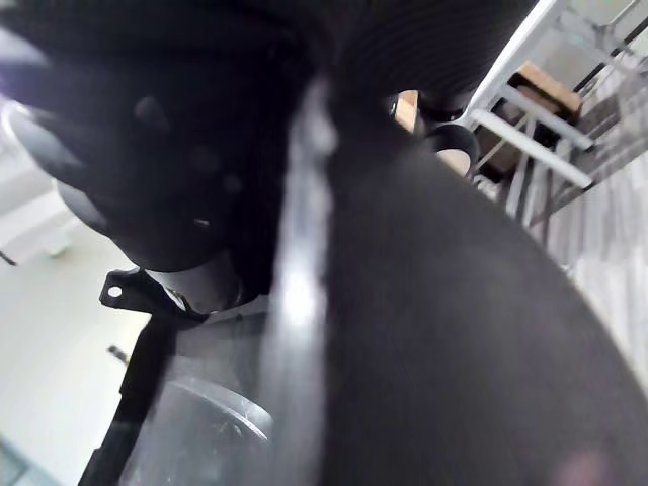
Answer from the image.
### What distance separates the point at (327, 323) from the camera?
Estimated at 5.0 centimeters.

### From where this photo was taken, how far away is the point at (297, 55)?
About 4.4 centimeters from the camera.

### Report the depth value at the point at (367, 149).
It's about 5.4 centimeters away.

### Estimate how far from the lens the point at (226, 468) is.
The depth is 9.6 centimeters.

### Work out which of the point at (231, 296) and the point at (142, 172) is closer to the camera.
The point at (142, 172) is nearer the lens.

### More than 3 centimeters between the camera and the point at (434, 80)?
yep

